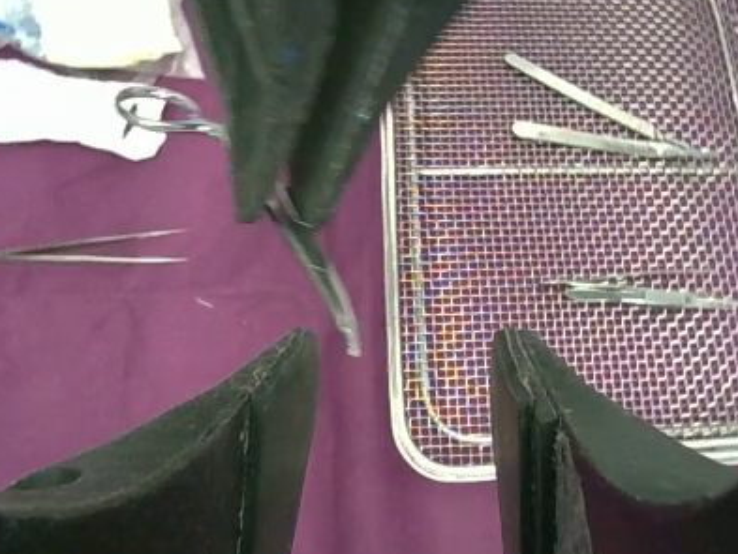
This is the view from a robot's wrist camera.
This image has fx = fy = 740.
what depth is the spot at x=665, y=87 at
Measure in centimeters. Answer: 45.1 centimeters.
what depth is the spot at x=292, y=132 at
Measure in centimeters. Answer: 16.5 centimeters.
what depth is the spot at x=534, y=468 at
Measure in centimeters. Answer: 9.8 centimeters.
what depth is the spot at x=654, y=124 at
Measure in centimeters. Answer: 44.1 centimeters.
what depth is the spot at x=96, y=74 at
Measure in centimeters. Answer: 44.6 centimeters.
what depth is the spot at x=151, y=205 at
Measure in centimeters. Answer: 42.8 centimeters.
